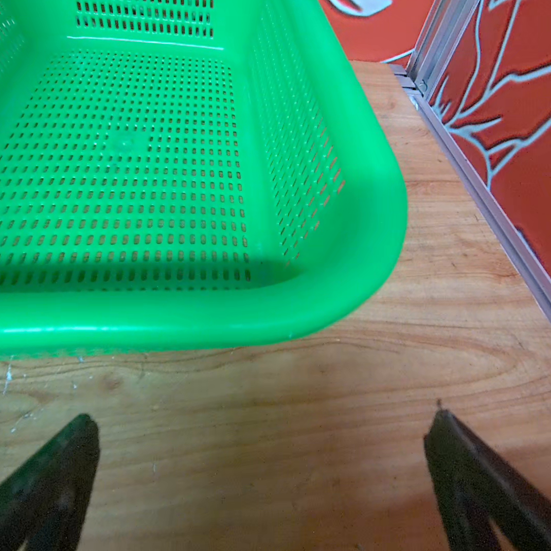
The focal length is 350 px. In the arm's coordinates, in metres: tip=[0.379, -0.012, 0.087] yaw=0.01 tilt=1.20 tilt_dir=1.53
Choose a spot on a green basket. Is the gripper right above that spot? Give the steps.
Green basket: pixel (87, 159)
Spot straight below the gripper: (244, 480)
Gap right in the image ≈ -0.120 m
Gap up in the image ≈ 0.174 m
Image right, in the arm's axes = (cos(yaw), sin(yaw)) = (cos(0.01), sin(0.01)) = (1.000, 0.010)
Image up, in the arm's axes = (-sin(yaw), cos(yaw)) = (-0.010, 1.000)
Move = gap right · image right + gap up · image up = -0.120 · (1.000, 0.010) + 0.174 · (-0.010, 1.000) = (-0.122, 0.173) m
Target = tip + move = (0.379, -0.012) + (-0.122, 0.173) = (0.257, 0.161) m
Length of the move = √((-0.122)² + 0.173²) = 0.212 m
Lined up (within 0.02 m)? 0.212 ≥ 0.02, so no
